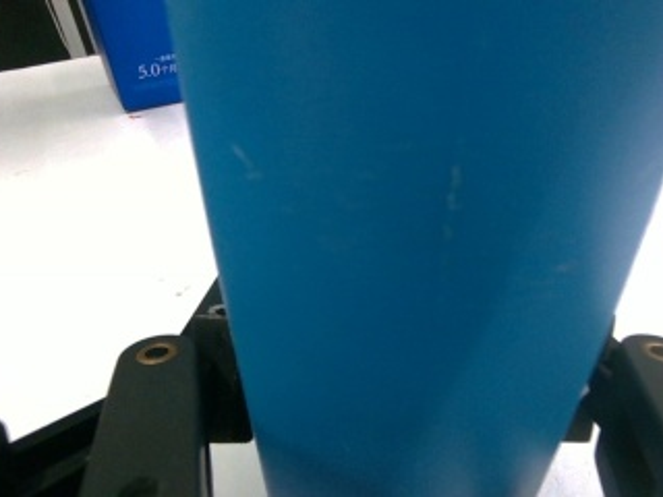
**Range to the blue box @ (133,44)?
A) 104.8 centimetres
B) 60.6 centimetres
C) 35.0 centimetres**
C

